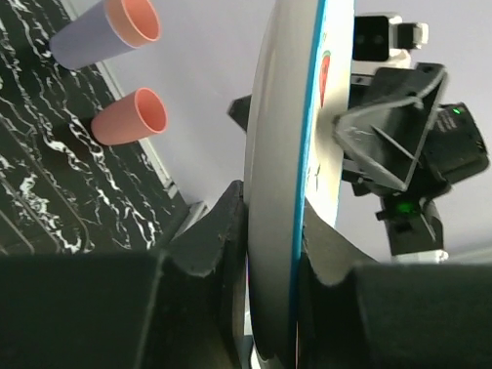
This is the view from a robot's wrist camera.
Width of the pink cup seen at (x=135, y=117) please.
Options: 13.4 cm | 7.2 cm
7.2 cm

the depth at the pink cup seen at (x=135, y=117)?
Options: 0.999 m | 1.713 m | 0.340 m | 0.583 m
0.583 m

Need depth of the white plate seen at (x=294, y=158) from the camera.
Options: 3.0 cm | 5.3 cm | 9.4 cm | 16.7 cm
9.4 cm

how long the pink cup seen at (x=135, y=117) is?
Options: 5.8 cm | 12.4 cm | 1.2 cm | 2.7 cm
12.4 cm

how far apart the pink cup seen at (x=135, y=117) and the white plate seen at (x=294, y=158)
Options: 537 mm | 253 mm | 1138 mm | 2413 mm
537 mm

